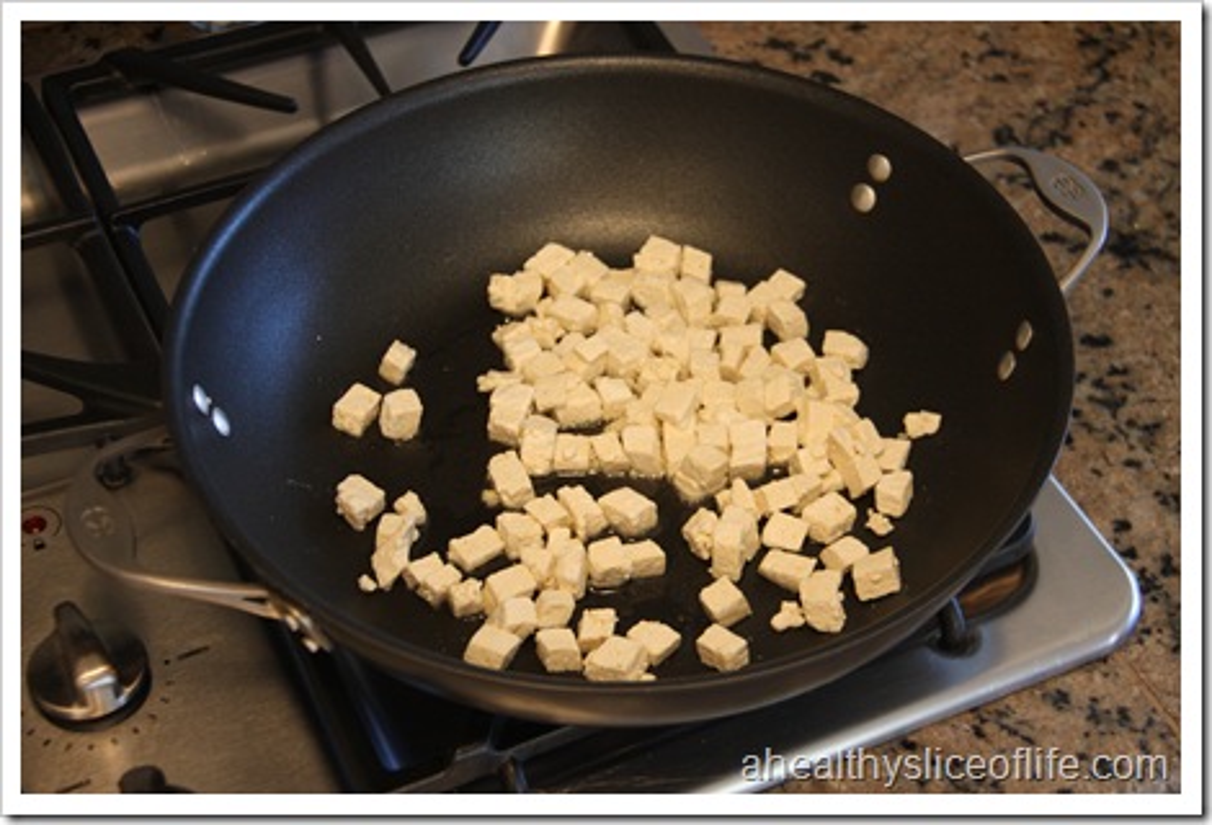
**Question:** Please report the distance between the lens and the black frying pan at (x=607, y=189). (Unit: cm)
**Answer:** It's about 98.5 cm away.

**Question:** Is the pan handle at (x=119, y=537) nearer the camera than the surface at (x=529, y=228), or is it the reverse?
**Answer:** Pretty sure it's the pan handle at (x=119, y=537).

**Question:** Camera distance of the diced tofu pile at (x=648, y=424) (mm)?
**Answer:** Maybe 917 mm.

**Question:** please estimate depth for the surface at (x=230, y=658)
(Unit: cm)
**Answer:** Its depth is about 84.6 cm.

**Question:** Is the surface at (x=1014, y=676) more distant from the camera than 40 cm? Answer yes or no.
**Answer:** Yes

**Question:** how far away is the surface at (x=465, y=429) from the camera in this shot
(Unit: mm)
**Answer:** It's about 920 mm away.

